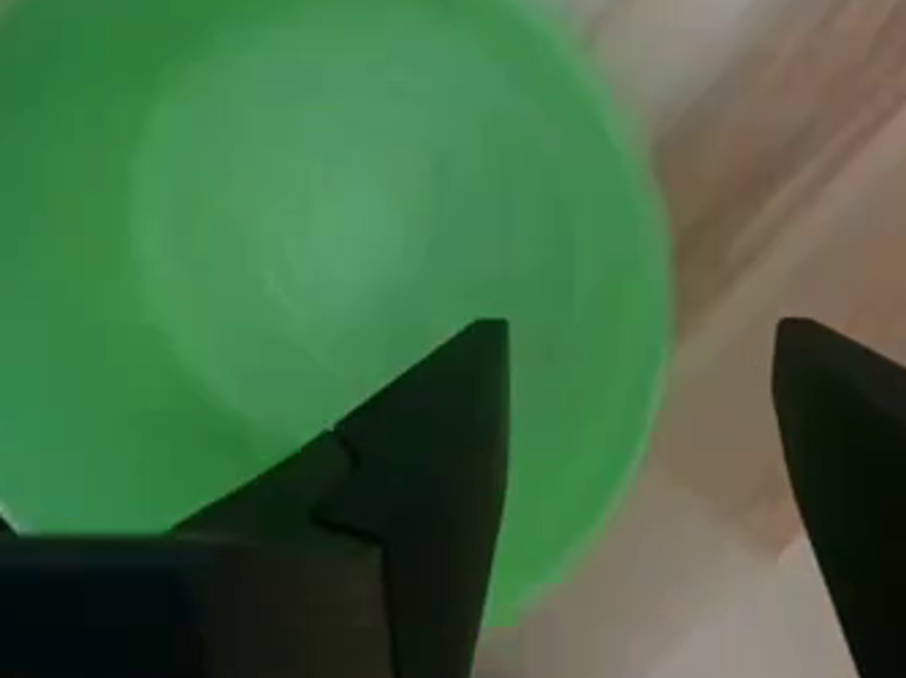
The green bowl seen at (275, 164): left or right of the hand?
Left
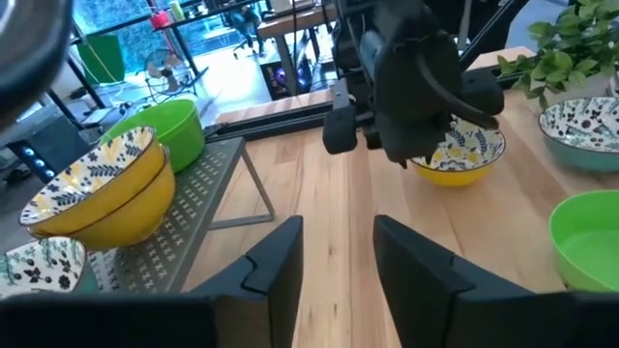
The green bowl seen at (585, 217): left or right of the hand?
Right
